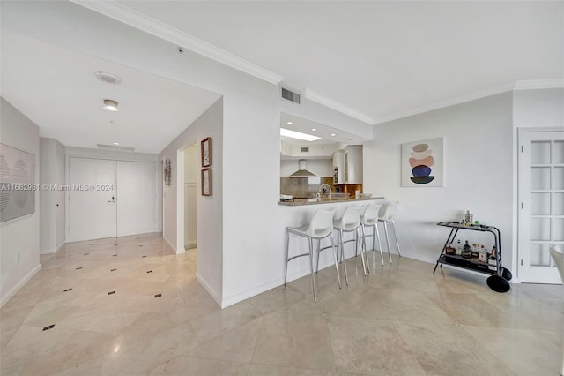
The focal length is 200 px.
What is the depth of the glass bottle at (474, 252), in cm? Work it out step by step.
Edge pixels: (474, 243), (474, 260)
Actual span ~ 24.3 cm
Span in the image = 260 - 243 = 17 px
Distance = focal length * actual span / span in the image = 200 * 24.3 / 17 = 285.9 cm
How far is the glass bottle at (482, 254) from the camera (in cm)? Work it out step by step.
Edge pixels: (483, 244), (484, 267)
Actual span ~ 29.4 cm
Span in the image = sqrt((484 - 483)**2 + (267 - 244)**2) = 23 px
Distance = focal length * actual span / span in the image = 200 * 29.4 / 23 = 255.7 cm
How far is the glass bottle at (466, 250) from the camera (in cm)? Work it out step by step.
Edge pixels: (466, 240), (466, 258)
Actual span ~ 26.2 cm
Span in the image = 258 - 240 = 18 px
Distance = focal length * actual span / span in the image = 200 * 26.2 / 18 = 291.1 cm
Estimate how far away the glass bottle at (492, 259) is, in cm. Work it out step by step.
Edge pixels: (493, 245), (494, 270)
Actual span ~ 32.7 cm
Span in the image = sqrt((494 - 493)**2 + (270 - 245)**2) = 25 px
Distance = focal length * actual span / span in the image = 200 * 32.7 / 25 = 261.6 cm
